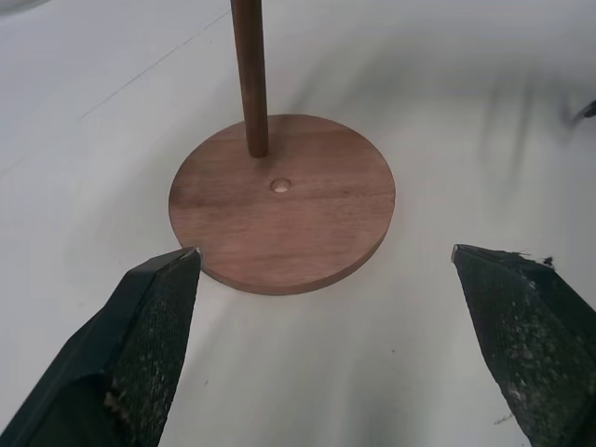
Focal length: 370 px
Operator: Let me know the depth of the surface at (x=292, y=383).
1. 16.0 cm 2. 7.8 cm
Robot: 1.
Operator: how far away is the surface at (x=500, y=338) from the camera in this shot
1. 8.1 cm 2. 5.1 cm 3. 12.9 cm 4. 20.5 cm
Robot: 1.
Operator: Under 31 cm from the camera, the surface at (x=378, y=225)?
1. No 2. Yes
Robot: 2.
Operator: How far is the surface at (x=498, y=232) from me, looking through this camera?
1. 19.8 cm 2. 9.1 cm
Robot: 1.
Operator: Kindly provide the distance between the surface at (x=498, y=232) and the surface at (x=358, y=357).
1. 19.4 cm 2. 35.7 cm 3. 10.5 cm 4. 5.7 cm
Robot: 3.
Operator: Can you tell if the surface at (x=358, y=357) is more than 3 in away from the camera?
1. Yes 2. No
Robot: 1.
